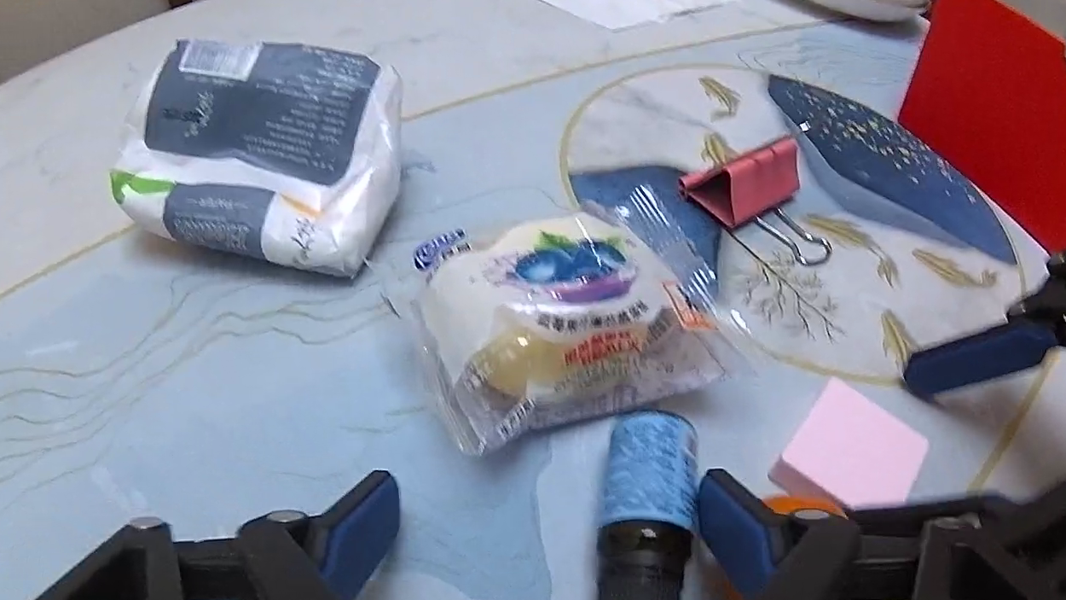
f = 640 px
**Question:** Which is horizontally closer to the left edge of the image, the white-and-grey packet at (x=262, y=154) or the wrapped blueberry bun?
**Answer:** The white-and-grey packet.

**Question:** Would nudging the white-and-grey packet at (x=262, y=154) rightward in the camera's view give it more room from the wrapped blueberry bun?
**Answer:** No.

